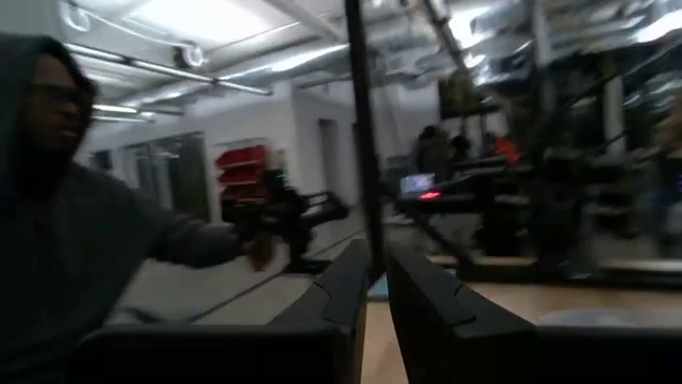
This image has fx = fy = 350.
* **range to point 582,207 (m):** 0.54
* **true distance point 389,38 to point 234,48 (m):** 1.72
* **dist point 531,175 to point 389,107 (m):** 3.19
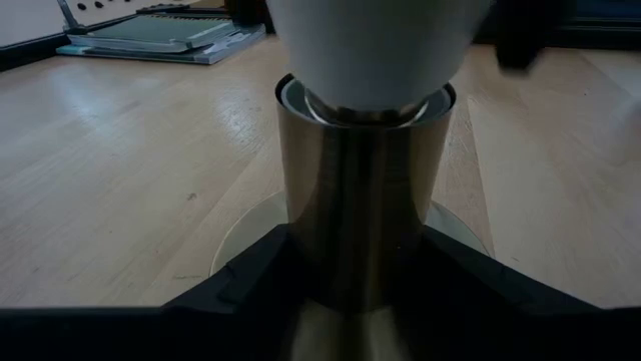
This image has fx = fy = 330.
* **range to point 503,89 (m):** 0.26
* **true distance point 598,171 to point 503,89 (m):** 0.12
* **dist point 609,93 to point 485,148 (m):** 0.15
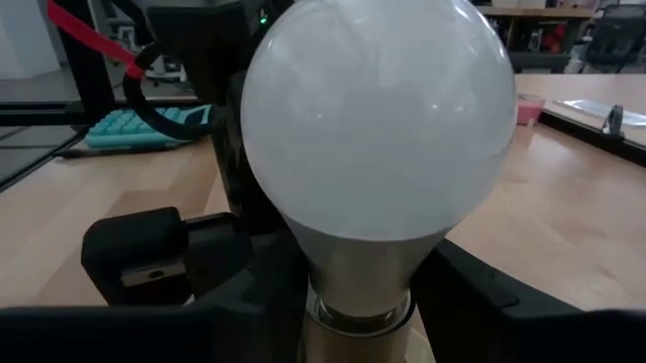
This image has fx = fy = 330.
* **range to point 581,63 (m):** 3.38
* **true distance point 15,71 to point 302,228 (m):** 4.85
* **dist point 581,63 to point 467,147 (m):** 4.43
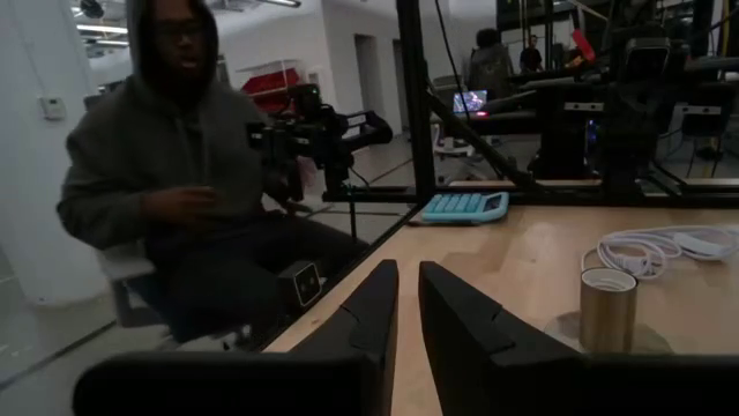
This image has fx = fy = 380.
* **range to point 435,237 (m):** 0.64
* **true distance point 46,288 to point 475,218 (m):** 2.49
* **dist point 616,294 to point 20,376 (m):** 2.13
